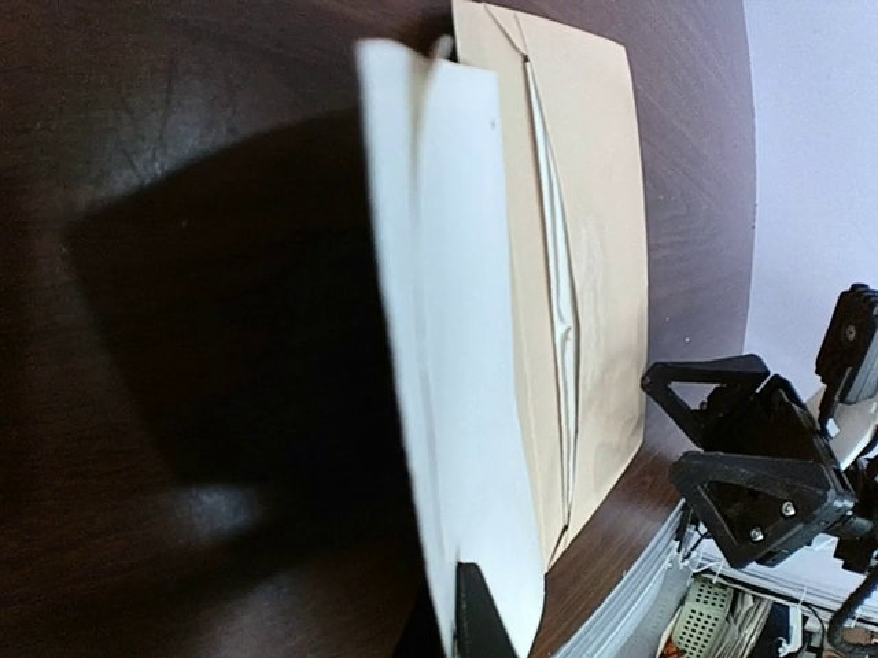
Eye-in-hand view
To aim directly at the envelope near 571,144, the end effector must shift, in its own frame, up.
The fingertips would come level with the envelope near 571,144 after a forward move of 10.0 cm.
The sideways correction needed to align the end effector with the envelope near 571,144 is 4.0 cm right.
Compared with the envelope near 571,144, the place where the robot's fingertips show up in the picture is lower.
